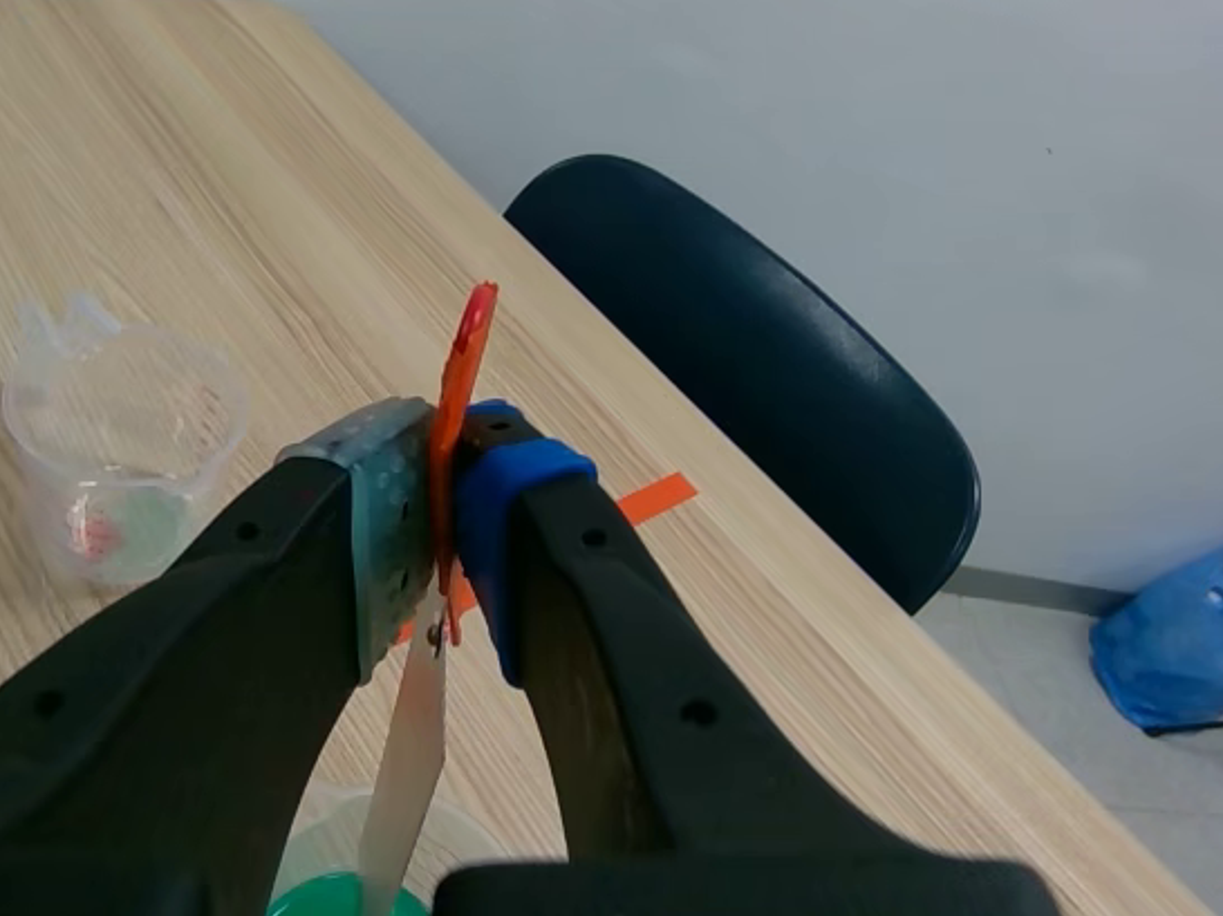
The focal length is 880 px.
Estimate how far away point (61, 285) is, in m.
0.506
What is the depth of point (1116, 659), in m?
1.709
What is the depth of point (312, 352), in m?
0.536
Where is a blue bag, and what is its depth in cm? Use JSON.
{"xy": [1165, 648], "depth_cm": 161.5}
